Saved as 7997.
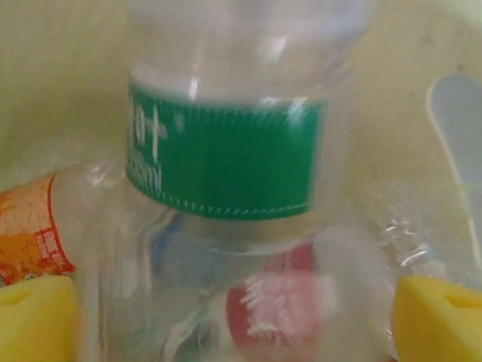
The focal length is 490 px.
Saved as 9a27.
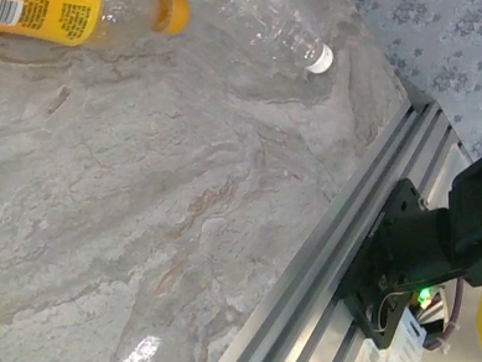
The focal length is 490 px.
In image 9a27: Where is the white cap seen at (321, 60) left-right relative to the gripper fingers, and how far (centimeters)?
right 8.6
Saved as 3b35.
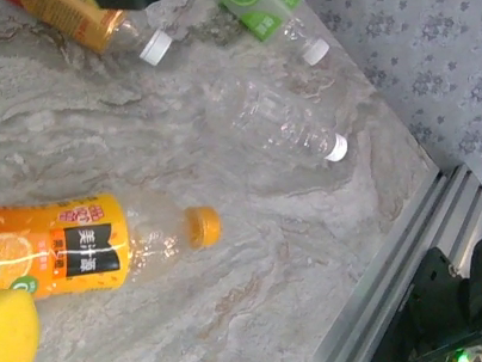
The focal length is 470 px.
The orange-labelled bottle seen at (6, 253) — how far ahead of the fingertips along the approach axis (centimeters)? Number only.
12.5
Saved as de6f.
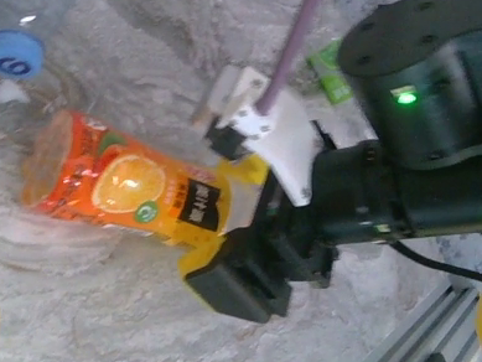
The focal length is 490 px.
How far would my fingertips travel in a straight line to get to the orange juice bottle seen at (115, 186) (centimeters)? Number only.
19.8
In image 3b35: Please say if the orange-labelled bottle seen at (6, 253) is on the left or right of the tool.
left
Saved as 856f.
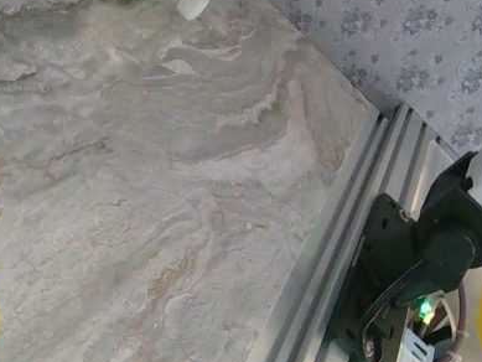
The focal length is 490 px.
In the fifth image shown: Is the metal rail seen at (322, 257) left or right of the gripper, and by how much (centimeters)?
right 8.4
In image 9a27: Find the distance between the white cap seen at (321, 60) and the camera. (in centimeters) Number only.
47.7
